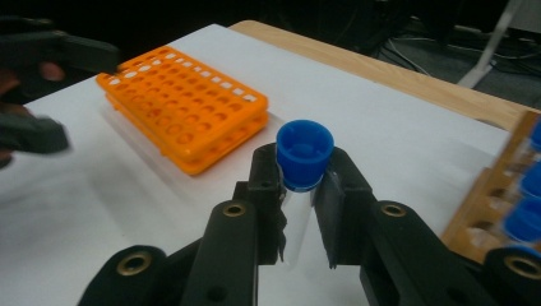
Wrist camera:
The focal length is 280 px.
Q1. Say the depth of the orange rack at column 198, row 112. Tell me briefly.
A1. Close to 32 cm.

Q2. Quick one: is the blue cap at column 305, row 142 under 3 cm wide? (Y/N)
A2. Y.

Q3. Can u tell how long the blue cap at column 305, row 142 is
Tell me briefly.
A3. About 2 cm, I think.

